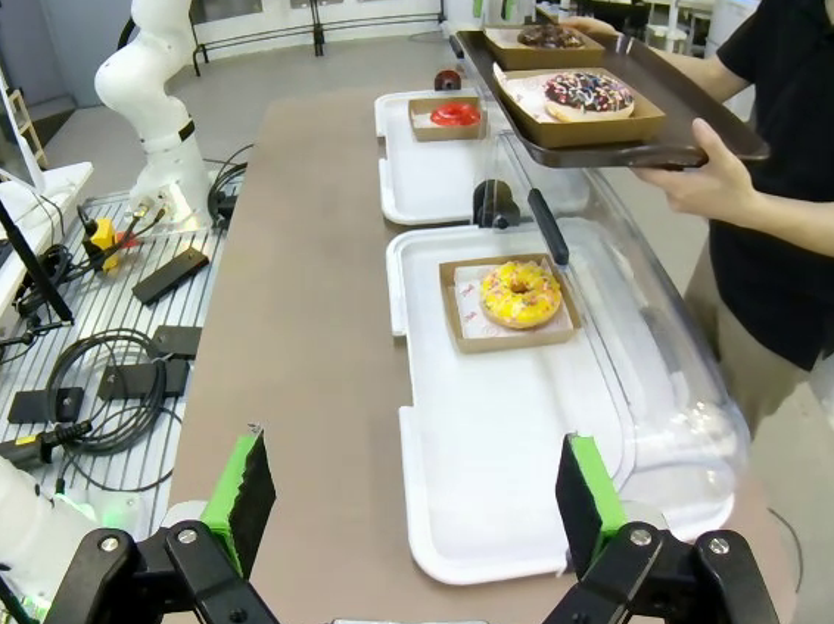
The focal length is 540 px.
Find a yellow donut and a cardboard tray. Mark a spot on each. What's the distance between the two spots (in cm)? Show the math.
Yellow donut: at (522, 296), depth ~ 60.0 cm
Cardboard tray: at (522, 340), depth ~ 57.7 cm
Difference across the image ~ 4.9 cm
Depth difference = 60.0 - 57.7 = 2.3 cm
Straight-line distance = sqrt(difference across the image**2 + depth difference**2) = sqrt(4.9**2 + 2.3**2) = 5.4 cm
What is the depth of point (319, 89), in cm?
319.8
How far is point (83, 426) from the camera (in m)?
0.69
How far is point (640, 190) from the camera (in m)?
2.34
